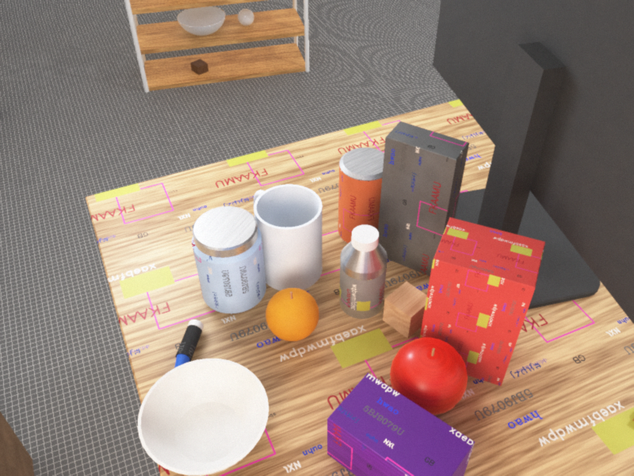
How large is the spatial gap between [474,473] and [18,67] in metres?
2.443

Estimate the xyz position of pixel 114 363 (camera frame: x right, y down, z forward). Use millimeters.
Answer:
(-468, 290, 1452)

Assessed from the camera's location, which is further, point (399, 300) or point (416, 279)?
point (416, 279)

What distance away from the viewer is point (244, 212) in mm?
730

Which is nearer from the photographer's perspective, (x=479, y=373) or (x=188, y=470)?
(x=188, y=470)

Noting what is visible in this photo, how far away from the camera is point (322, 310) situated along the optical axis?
0.767 metres

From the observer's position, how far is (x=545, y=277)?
79.0 cm

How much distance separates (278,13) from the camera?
242.1cm

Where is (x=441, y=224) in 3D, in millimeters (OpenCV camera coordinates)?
(146, -16, 740)

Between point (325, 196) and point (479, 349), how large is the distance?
355 mm

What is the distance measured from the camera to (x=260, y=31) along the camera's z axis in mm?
2310

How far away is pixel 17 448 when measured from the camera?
119.9 centimetres

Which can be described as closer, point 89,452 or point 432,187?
point 432,187

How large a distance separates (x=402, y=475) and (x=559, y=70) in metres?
0.420

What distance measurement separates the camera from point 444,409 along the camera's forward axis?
0.631 m

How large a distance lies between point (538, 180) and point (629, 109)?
0.580 feet

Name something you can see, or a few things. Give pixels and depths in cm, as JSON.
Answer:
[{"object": "jar", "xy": [229, 259], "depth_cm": 69.8}, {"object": "cube", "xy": [405, 309], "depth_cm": 71.6}]

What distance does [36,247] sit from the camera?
1.730 meters
